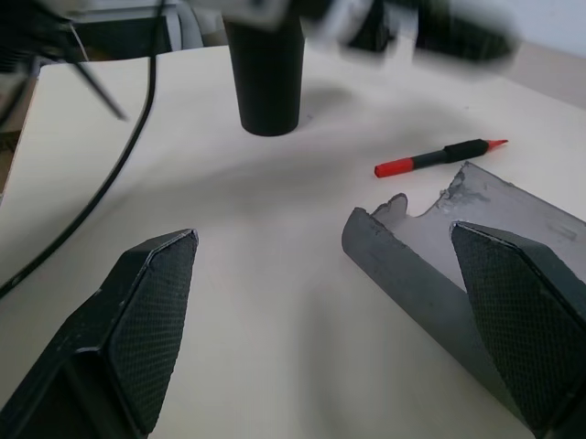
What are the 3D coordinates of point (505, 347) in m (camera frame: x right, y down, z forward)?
(0.047, 0.027, 0.076)

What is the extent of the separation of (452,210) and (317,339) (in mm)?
141

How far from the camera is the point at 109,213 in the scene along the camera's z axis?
0.26m

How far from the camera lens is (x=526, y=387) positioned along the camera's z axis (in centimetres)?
6.9

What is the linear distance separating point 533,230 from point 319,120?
22.2 cm

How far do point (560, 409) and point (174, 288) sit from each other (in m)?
0.08

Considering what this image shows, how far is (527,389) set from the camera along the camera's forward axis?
0.07m

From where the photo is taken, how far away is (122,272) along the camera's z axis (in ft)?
0.23

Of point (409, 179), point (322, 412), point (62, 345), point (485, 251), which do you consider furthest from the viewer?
point (409, 179)

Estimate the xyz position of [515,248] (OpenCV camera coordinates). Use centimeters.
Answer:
(4.7, 0.6, 7.4)

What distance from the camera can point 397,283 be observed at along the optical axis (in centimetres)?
19.9

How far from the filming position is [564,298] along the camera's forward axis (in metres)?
0.06

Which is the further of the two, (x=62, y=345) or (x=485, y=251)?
(x=485, y=251)

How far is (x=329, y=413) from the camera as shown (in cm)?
15.7

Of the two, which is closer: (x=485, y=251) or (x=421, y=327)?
(x=485, y=251)

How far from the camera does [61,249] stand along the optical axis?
0.23 metres

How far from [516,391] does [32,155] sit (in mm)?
394

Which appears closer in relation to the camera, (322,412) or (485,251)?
(485,251)

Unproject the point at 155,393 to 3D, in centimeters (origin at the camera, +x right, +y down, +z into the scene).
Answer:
(-2.6, 3.4, 7.0)

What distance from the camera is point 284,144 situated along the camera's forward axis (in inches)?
13.23

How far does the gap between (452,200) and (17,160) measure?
0.37m

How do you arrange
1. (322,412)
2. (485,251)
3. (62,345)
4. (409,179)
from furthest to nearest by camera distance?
1. (409,179)
2. (322,412)
3. (485,251)
4. (62,345)

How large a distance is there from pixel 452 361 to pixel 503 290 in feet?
0.39
